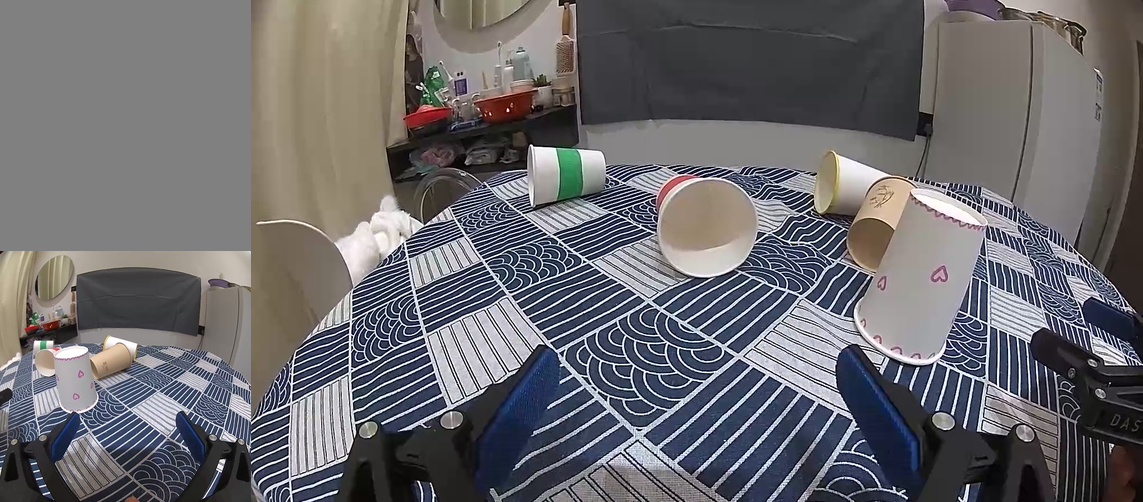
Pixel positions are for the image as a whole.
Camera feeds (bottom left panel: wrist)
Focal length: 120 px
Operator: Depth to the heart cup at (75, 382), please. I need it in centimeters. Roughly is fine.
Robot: 15
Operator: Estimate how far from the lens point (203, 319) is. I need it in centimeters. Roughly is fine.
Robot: 84
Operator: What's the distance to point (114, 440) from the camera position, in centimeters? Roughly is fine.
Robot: 14
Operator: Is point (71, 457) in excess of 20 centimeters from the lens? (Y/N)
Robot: N
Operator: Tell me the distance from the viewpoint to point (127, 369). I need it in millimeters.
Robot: 309
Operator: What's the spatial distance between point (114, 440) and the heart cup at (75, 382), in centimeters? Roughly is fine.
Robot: 9
